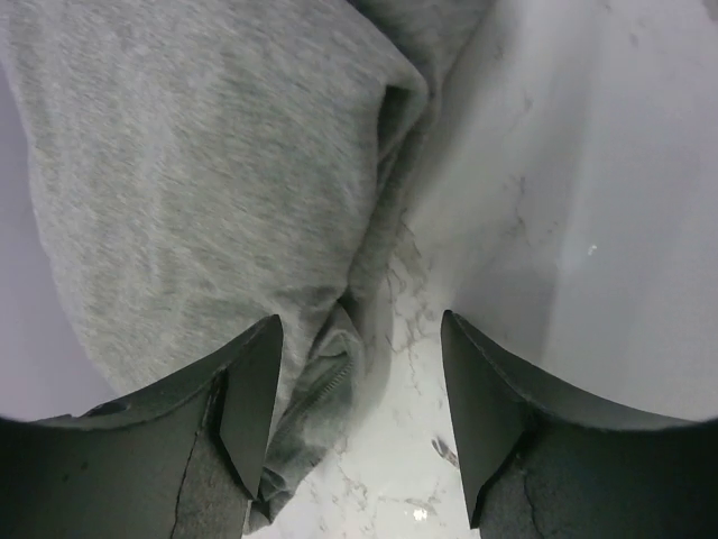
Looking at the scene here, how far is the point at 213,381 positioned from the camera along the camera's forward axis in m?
0.09

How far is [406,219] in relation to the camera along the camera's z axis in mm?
152

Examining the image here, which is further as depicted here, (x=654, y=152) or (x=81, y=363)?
(x=81, y=363)

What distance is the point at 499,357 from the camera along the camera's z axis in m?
0.10

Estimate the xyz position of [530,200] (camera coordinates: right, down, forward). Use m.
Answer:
(0.046, -0.020, 0.123)

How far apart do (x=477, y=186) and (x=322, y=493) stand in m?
0.20

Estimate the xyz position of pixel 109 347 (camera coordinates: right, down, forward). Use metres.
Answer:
(-0.131, 0.039, 0.223)

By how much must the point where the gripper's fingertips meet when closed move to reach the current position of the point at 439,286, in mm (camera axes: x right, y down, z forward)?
(27, -13, 3)

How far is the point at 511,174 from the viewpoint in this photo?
12.4 centimetres

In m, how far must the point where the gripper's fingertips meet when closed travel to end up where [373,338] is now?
0.03

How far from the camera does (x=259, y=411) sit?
120mm

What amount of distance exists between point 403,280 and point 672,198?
0.09 m

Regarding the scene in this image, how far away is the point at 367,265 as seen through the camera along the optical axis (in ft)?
0.52

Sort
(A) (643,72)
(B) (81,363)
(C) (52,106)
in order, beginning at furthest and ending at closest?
(B) (81,363) → (C) (52,106) → (A) (643,72)

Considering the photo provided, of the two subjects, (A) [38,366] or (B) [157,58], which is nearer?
(B) [157,58]

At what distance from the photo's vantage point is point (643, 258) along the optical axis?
109 mm

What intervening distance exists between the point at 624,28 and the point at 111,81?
0.16m

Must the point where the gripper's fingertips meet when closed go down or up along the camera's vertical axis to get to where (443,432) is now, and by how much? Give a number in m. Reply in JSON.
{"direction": "down", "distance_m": 0.044}

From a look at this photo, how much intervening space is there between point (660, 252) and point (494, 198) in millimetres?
45

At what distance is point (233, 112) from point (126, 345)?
0.14 meters

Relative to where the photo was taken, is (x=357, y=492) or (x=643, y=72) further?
(x=357, y=492)

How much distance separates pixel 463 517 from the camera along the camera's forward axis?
0.581ft

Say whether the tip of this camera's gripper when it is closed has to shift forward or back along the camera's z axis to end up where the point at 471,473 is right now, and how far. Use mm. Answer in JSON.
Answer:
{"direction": "back", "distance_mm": 36}

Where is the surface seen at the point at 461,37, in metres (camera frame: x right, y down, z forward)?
(0.025, -0.060, 0.113)

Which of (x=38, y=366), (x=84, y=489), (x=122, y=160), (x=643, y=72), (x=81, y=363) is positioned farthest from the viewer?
(x=81, y=363)

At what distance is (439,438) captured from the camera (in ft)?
0.57
